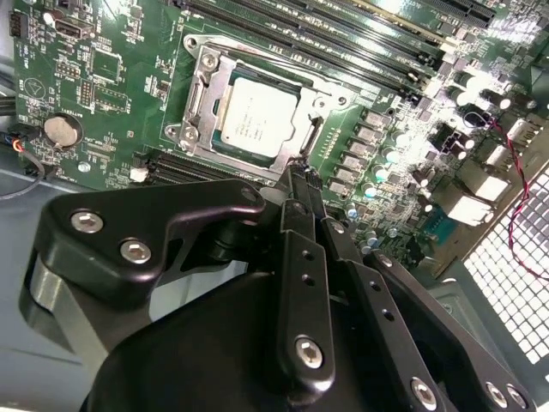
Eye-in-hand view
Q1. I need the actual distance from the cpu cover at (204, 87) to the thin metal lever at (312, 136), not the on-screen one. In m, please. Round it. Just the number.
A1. 0.07

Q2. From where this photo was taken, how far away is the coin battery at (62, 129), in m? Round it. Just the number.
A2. 0.21

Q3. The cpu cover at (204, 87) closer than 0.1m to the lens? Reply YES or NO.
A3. NO.

